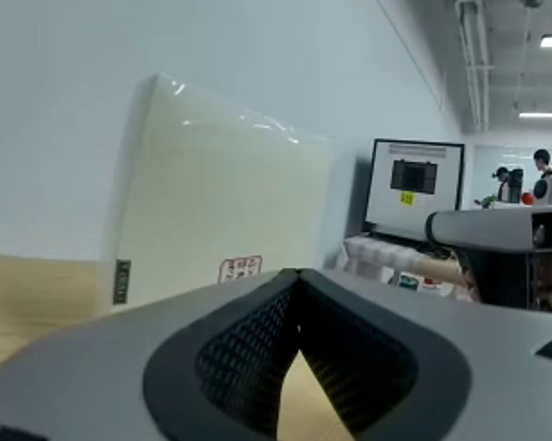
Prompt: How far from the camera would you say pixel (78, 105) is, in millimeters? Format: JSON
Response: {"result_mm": 435}

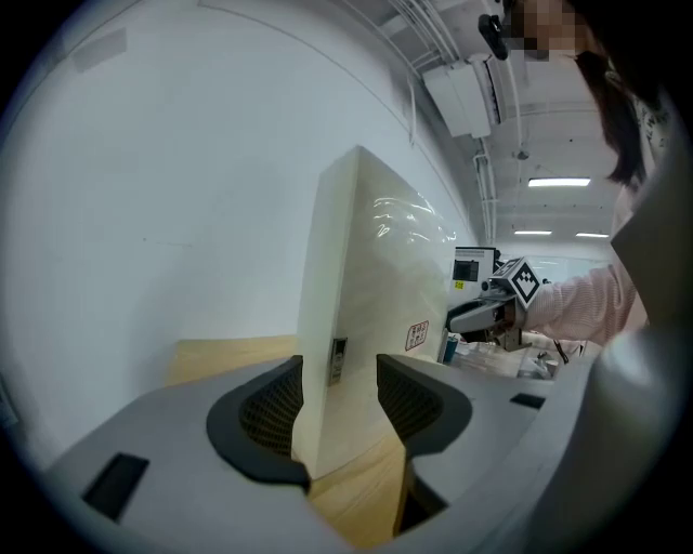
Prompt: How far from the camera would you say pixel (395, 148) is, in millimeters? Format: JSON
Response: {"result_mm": 832}

